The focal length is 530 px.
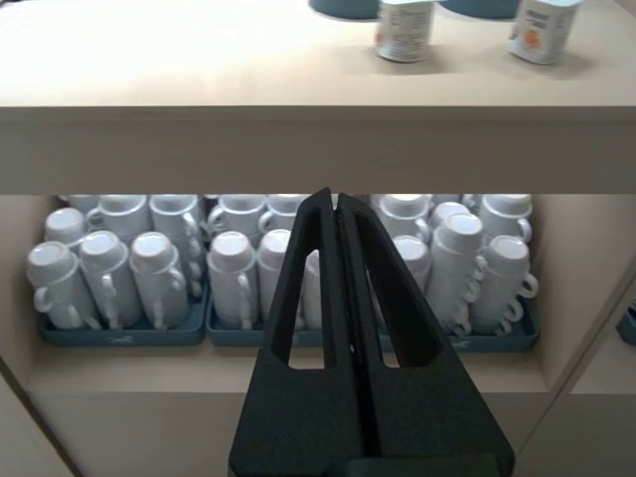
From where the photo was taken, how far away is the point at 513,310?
0.855 m

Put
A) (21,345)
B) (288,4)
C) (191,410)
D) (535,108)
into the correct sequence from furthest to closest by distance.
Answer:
(191,410), (21,345), (288,4), (535,108)

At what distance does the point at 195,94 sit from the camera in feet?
1.531

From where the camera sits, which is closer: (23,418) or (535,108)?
(535,108)

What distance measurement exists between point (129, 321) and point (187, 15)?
497mm

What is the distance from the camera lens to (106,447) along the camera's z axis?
0.940 metres

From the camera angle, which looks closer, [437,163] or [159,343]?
[437,163]

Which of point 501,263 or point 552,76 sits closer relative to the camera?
point 552,76

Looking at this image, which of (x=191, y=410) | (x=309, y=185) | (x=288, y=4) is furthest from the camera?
(x=191, y=410)

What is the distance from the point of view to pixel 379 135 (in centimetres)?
48.3

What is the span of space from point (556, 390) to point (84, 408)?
74.8cm

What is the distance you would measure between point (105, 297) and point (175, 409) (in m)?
0.216

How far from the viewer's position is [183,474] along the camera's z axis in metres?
1.029

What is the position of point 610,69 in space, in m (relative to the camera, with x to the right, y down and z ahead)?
(0.281, -0.164, 0.521)

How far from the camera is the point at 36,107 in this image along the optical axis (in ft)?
1.470

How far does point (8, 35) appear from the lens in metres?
0.558

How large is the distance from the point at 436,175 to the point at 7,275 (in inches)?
24.42

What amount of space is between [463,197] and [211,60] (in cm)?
51.1

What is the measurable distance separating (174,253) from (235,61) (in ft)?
1.265

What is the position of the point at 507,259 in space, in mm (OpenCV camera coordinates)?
(277, 31, 797)

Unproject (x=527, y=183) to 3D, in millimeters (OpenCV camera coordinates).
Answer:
(205, -54, 531)

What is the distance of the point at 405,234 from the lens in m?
0.829

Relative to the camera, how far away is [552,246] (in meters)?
0.816
